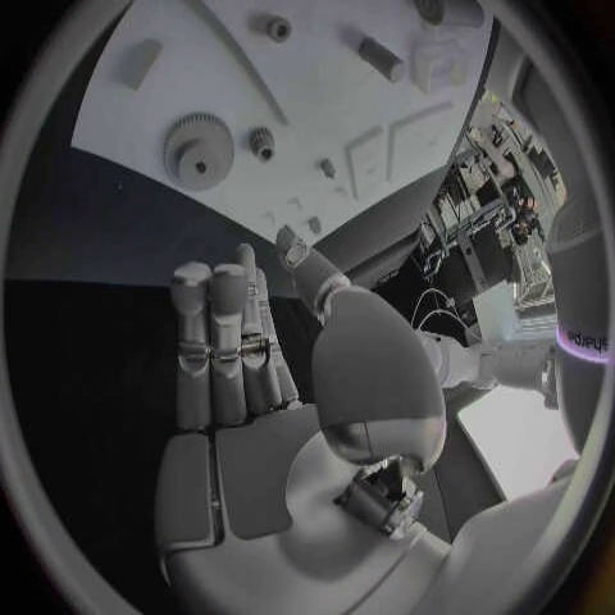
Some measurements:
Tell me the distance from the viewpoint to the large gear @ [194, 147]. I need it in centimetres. Roughly 9.2 cm from the viewpoint.
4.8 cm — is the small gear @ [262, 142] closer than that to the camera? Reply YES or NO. NO
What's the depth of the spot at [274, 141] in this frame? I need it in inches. The camera is 5.4 in from the spot at [274, 141].
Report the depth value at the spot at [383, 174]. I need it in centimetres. The spot at [383, 174] sits about 22.9 cm away.
